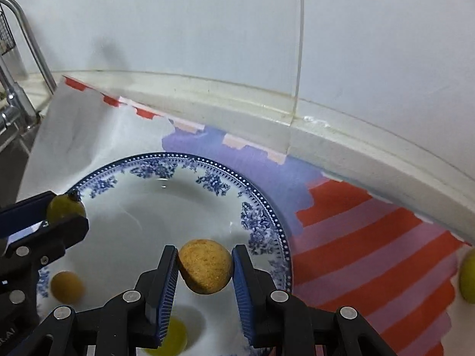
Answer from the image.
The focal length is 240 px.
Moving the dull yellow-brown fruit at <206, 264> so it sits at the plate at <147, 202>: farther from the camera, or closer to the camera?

farther

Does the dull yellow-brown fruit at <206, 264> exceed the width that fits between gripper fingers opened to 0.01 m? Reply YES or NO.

YES

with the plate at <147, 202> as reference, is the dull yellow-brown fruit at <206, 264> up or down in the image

down

